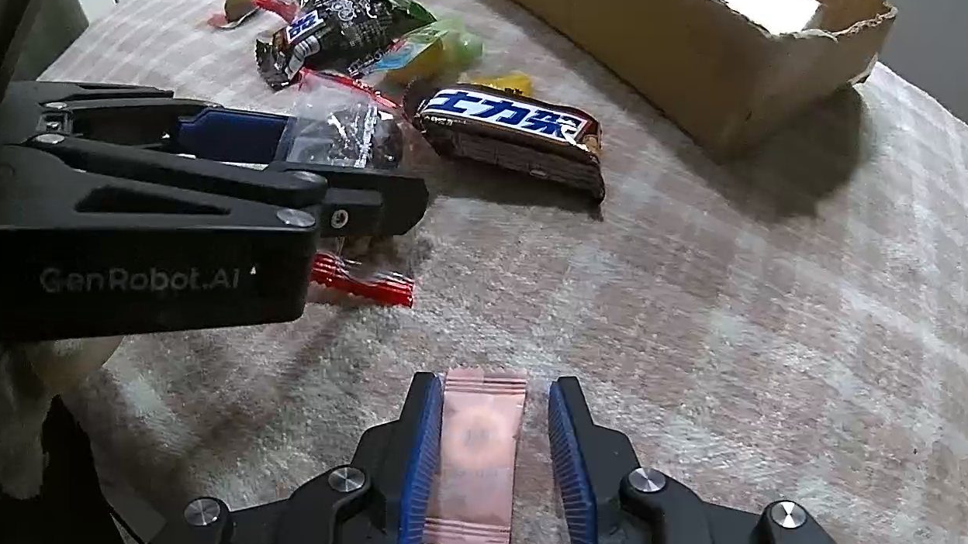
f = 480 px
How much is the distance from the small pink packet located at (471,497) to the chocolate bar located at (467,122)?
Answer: 0.111 m
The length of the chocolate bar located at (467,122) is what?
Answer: 0.061 m
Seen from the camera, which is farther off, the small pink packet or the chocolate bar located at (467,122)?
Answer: The chocolate bar
